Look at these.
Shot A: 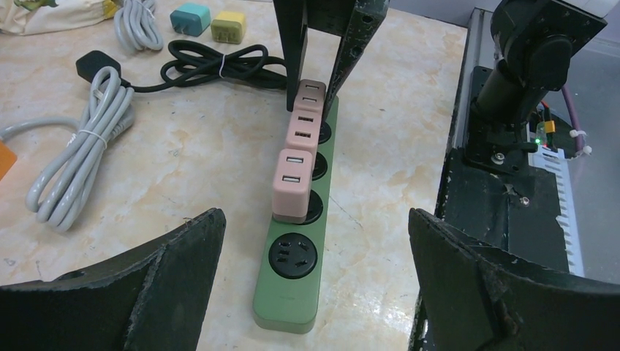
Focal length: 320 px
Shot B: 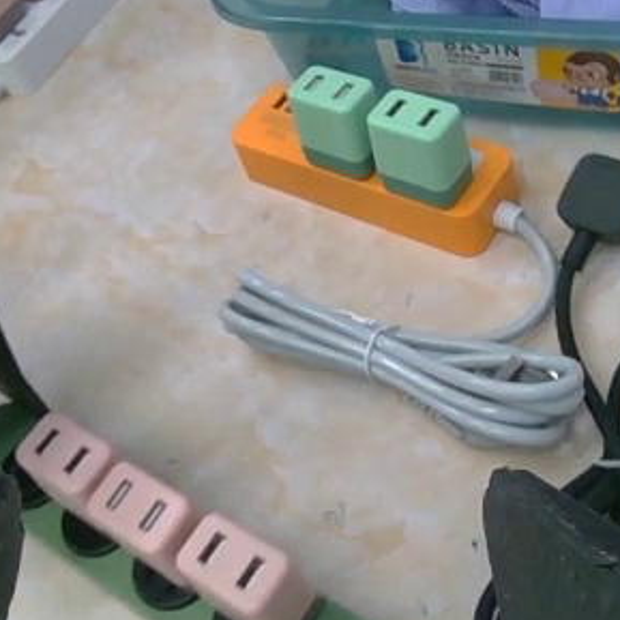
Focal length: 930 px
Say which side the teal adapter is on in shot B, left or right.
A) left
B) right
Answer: B)
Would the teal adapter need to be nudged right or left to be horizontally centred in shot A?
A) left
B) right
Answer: B)
